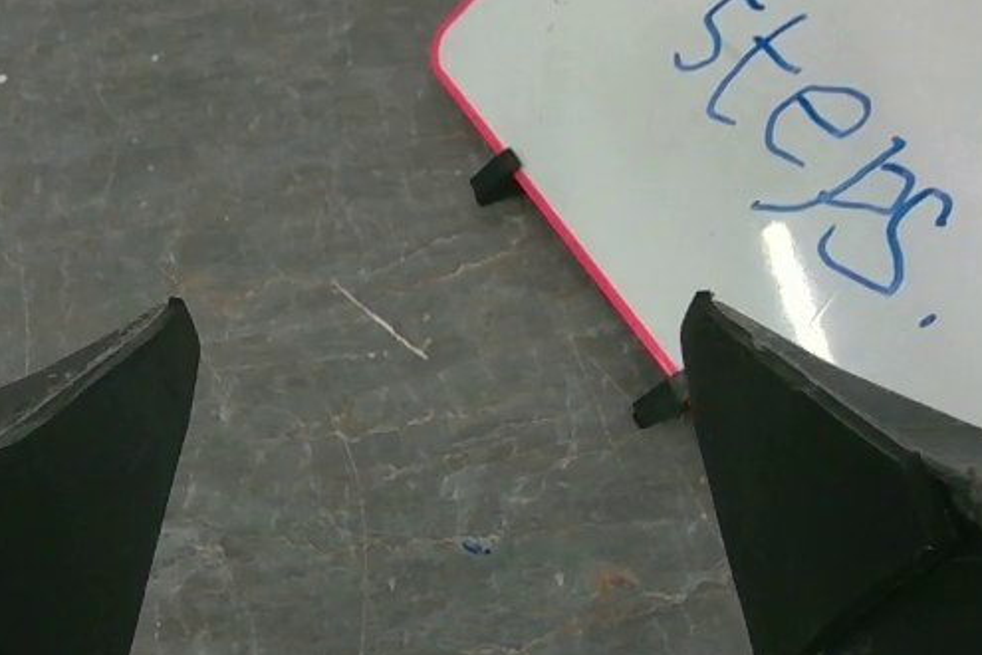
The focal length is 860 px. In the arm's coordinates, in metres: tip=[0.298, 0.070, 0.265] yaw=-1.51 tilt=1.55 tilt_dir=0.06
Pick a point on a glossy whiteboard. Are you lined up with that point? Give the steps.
Glossy whiteboard: at (869, 52)
Where the gripper would land if lowered straight down: (440, 646)
Error right in the image ~ 0.192 m
Error up in the image ~ 0.218 m
Image right, in the arm's axes = (cos(yaw), sin(yaw)) = (cos(-1.51), sin(-1.51)) = (0.061, -0.998)
Image up, in the arm's axes = (-sin(yaw), cos(yaw)) = (0.998, 0.061)
Move = error right * image right + error up * image up = 0.192 * (0.061, -0.998) + 0.218 * (0.998, 0.061) = (0.229, -0.178) m
New position = tip + move = (0.298, 0.070) + (0.229, -0.178) = (0.527, -0.108) m
Distance to move = sqrt(0.229**2 + (-0.178)**2) = 0.290 m
Lined up (within 0.02 m)? 0.290 >= 0.02, so no
